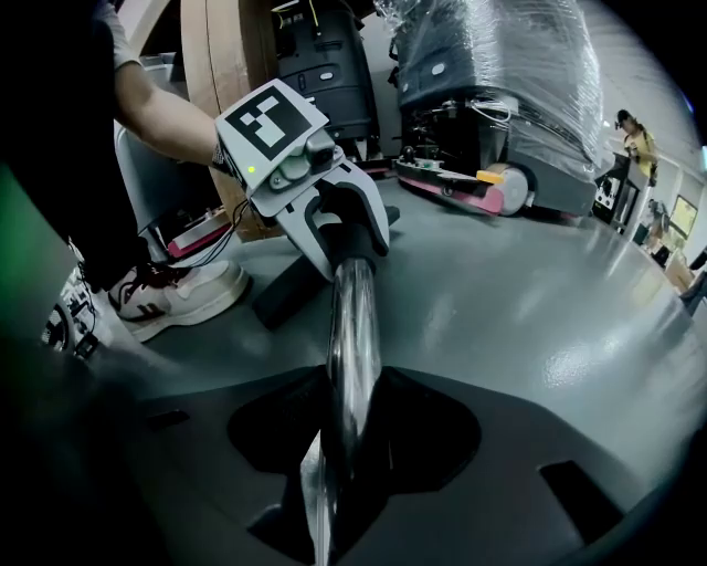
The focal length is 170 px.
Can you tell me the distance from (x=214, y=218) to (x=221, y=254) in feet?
0.547

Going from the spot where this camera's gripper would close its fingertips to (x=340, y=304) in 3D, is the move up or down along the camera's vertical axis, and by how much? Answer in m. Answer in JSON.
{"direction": "up", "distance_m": 0.039}

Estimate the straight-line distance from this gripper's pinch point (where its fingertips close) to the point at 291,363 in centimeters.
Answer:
7.3

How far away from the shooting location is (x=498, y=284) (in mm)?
190

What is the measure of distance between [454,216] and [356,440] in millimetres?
462

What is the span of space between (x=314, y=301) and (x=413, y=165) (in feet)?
1.880

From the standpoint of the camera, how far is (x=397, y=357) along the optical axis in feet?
0.469

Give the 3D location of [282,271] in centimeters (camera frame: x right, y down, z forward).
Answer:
(-12.1, -2.2, 26.4)

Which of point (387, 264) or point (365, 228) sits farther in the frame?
point (387, 264)

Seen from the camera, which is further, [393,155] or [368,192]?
[393,155]

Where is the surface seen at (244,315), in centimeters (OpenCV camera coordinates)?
(-15.0, 4.2, 20.1)

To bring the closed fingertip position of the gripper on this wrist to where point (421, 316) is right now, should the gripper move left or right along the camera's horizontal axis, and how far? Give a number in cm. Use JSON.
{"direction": "right", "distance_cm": 7.9}

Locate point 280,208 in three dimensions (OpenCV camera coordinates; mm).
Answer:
(-70, -71, 140)

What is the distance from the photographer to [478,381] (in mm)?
112

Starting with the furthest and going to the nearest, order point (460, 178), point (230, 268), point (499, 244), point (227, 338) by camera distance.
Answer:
1. point (460, 178)
2. point (499, 244)
3. point (230, 268)
4. point (227, 338)

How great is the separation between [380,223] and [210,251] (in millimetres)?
501

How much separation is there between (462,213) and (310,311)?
1.430 feet

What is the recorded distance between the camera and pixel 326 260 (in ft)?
0.538

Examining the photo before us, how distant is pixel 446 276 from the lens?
21.3 centimetres

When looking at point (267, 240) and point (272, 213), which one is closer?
point (272, 213)

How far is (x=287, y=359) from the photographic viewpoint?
0.151 metres

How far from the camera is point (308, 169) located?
5.25 inches

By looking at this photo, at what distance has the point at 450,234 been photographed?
0.298m

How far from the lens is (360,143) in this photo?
2.337 ft

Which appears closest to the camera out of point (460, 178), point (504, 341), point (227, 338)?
point (504, 341)

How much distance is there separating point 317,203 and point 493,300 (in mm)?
234

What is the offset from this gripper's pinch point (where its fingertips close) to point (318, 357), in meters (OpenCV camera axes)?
(-0.028, 0.017, 0.044)
